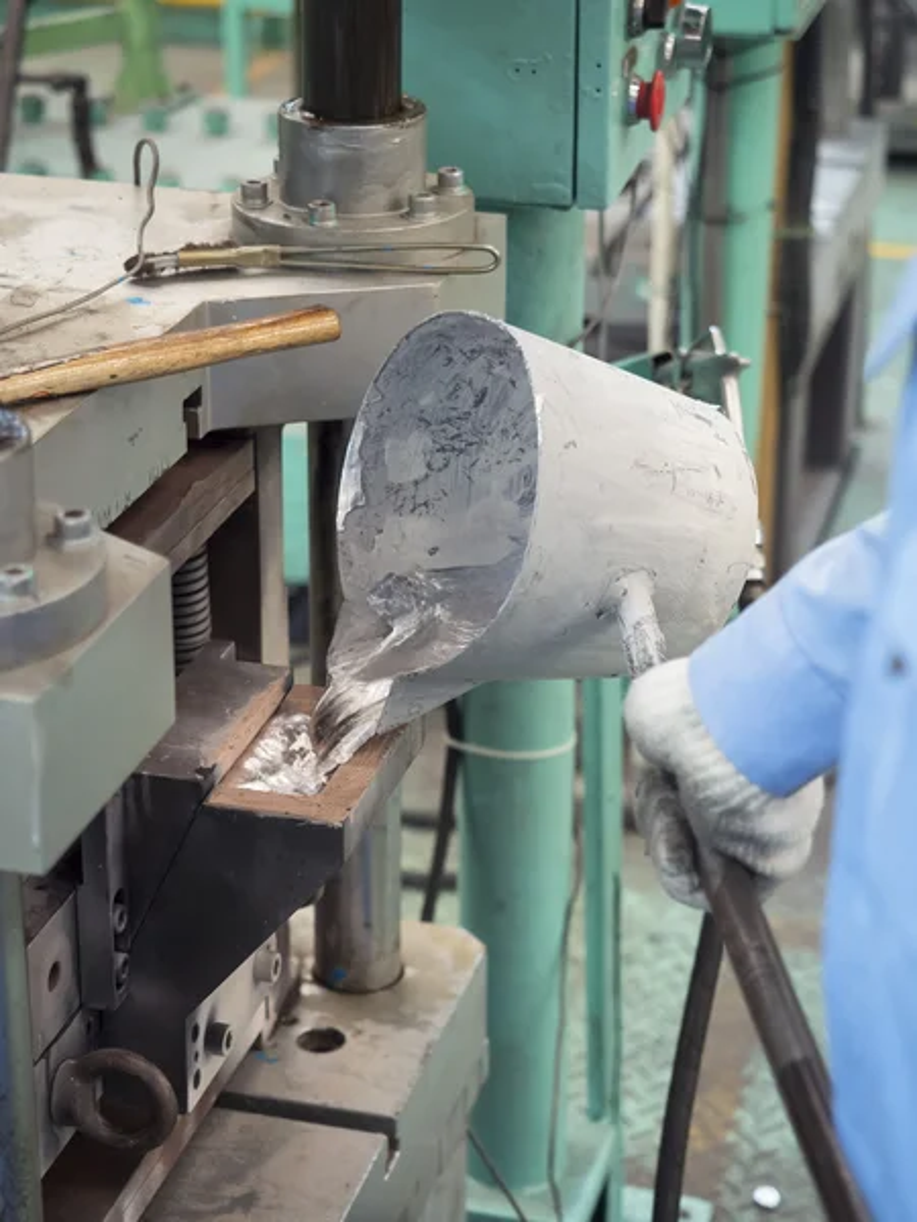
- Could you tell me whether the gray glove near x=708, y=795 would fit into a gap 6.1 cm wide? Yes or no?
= no
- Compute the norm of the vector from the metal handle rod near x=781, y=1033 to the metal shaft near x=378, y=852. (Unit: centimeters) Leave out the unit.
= 72
